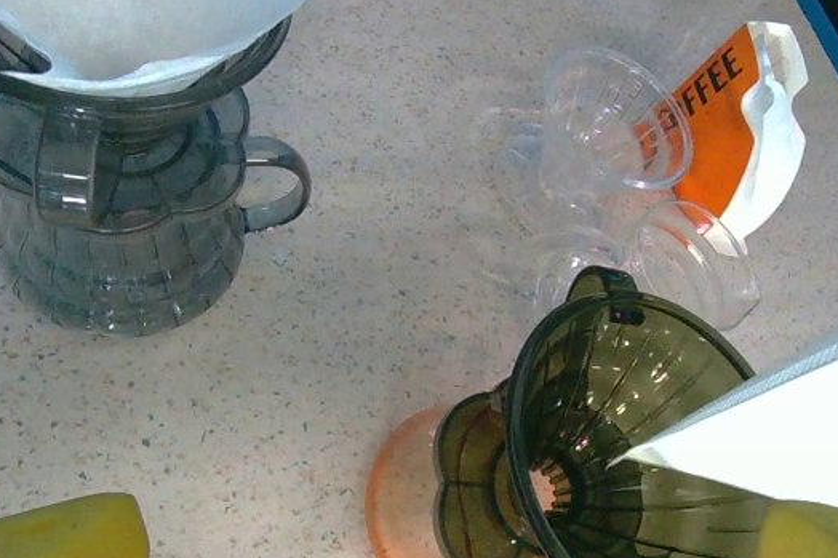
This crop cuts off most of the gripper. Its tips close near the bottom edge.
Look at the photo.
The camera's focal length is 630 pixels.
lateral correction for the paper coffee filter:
Left
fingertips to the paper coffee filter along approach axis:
17cm
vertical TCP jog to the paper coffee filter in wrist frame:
7cm up
